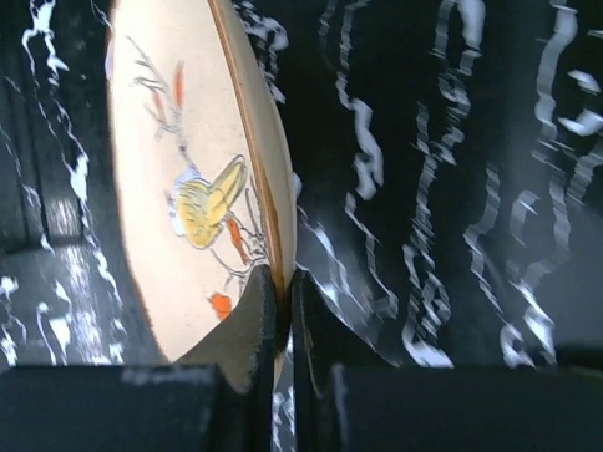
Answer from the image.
How far away does point 591,421 sit from the point where this was shot, in m?
0.032 m

Ranking point 310,64 and point 288,295 by distance from the camera, which comes out farther?
Point 310,64

What distance is point 445,361 from the camera at, in m?
0.289 m

Is point 265,32 located more distant from the camera compared to point 69,226?
No

what depth is point 557,433 at
Report lengths in m.
0.031 m

